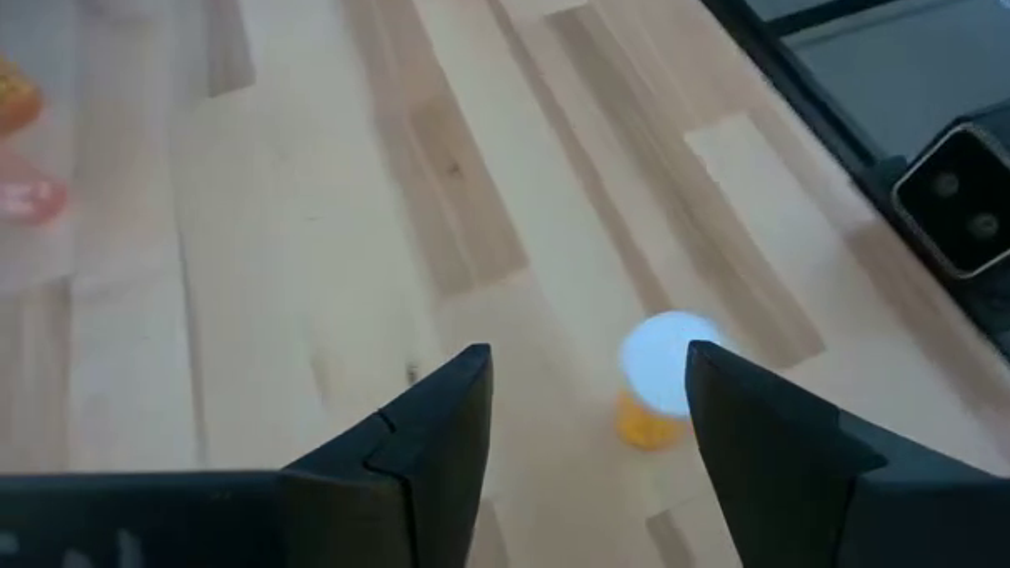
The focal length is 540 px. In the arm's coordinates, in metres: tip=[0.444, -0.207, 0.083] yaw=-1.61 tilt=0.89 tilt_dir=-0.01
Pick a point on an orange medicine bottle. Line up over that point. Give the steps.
Orange medicine bottle: at (664, 383)
Going straight down, the gripper lands at: (579, 457)
Offset right in the image ≈ 0.019 m
Offset up in the image ≈ 0.004 m
Image right, in the arm's axes = (cos(yaw), sin(yaw)) = (cos(-1.61), sin(-1.61)) = (-0.039, -0.999)
Image up, in the arm's axes = (-sin(yaw), cos(yaw)) = (0.999, -0.039)
Move = offset right × image right + offset up × image up = 0.019 × (-0.039, -0.999) + 0.004 × (0.999, -0.039) = (0.003, -0.019) m
New position = tip + move = (0.444, -0.207) + (0.003, -0.019) = (0.447, -0.226) m
Length of the move = √(0.003² + (-0.019)²) = 0.019 m
Already lined up (within 0.02 m)? 0.019 < 0.02, so yes
